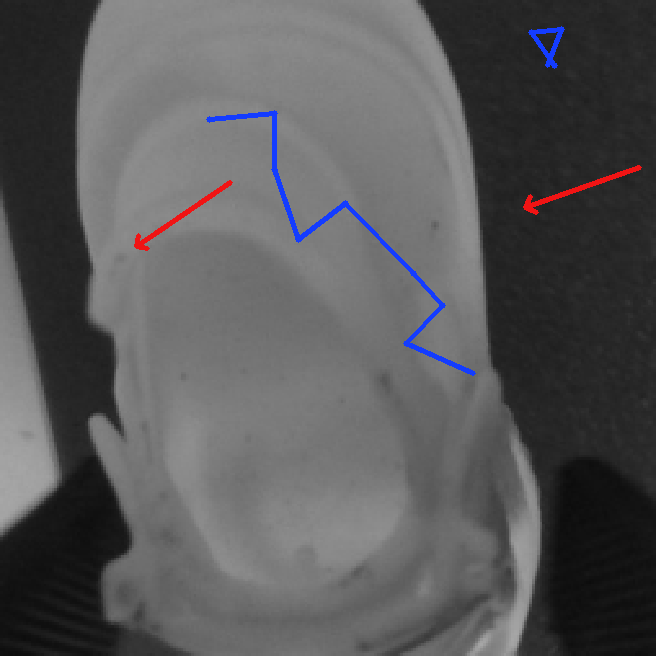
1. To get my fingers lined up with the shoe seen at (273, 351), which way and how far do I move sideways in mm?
left 9mm
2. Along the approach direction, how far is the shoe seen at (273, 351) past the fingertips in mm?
18mm
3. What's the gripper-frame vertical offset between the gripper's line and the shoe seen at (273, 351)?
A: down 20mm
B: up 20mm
B
